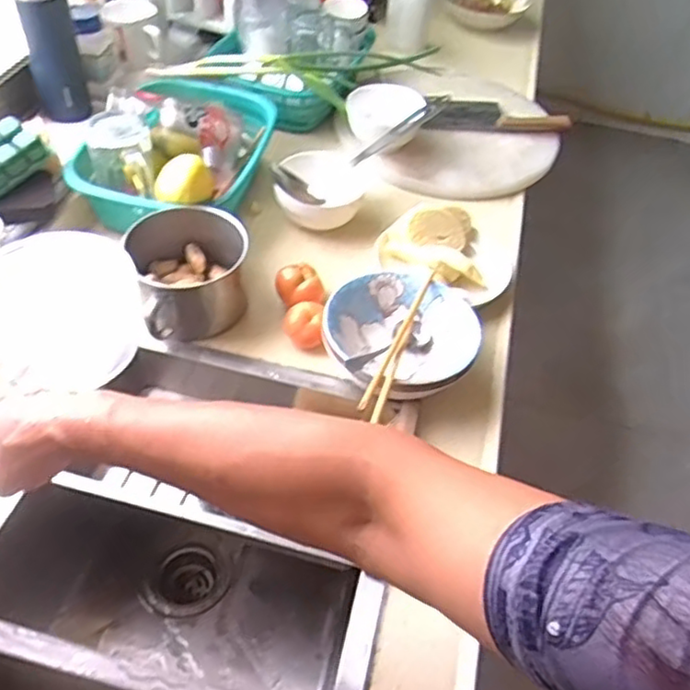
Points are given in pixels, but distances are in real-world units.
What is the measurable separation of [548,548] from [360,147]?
2.985 feet

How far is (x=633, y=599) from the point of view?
0.207 m

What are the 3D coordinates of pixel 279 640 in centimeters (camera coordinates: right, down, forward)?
(-7.6, 34.4, 77.1)

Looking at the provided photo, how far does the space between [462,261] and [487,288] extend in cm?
4.9

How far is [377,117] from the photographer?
1044 millimetres

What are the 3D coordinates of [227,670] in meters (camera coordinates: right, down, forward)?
(-0.130, 0.361, 0.738)

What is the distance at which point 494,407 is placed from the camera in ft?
2.505

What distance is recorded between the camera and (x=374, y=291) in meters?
0.804

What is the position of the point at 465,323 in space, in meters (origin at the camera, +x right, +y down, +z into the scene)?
(0.139, -0.025, 0.770)

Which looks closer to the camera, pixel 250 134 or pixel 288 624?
pixel 288 624

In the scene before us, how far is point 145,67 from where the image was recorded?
1.080m

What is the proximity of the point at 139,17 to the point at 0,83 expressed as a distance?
0.962 feet

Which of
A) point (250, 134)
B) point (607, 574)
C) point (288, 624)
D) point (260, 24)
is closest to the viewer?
point (607, 574)

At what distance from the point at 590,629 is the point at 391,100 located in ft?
3.123

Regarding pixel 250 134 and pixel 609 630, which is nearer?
pixel 609 630

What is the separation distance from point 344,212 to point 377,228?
61mm

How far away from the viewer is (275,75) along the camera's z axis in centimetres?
108.7

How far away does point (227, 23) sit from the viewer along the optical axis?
47.58 inches

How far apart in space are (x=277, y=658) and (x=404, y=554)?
53.9cm

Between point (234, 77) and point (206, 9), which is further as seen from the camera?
point (206, 9)

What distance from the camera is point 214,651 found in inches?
29.29

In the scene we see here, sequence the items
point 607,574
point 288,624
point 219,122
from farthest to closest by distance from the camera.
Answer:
point 219,122, point 288,624, point 607,574

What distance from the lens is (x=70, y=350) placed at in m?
0.755
